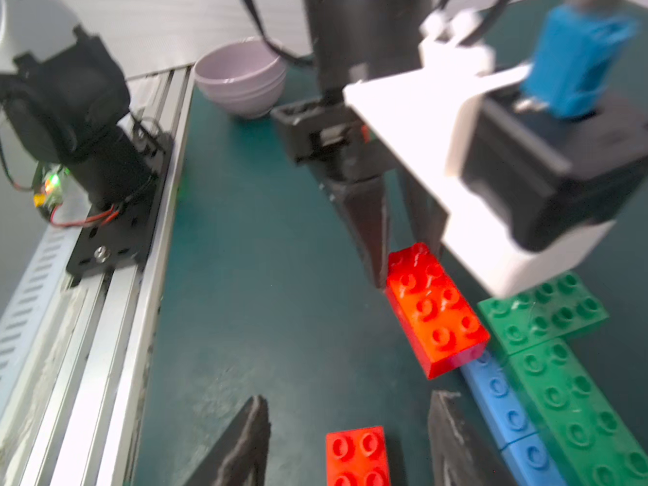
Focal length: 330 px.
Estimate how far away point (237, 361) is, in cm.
23.9
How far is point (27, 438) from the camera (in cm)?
22.1
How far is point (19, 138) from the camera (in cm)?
27.6
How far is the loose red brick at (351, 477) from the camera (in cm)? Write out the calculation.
Actual size ≈ 3.3 cm
Opposite edges: (326, 478), (389, 476)
Size in the image = √((389 − 326)² + (478 − 476)²) = 63 px
Distance from the camera = focal length × actual size ÷ size in the image = 330 × 3.3 ÷ 63 = 17.3 cm
